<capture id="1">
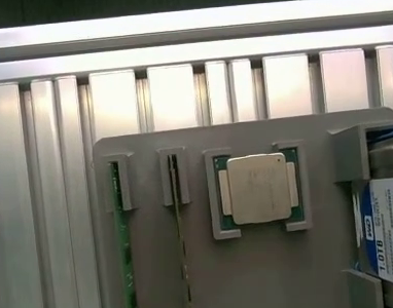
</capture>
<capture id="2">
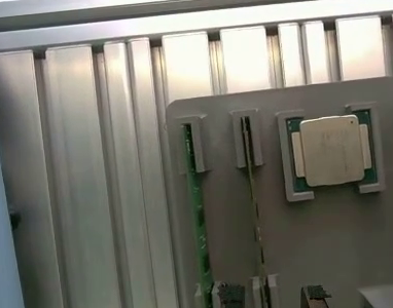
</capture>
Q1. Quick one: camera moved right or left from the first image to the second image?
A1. Left

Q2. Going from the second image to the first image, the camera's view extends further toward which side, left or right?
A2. Right

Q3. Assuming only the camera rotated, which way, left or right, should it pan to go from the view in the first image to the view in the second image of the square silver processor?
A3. Left

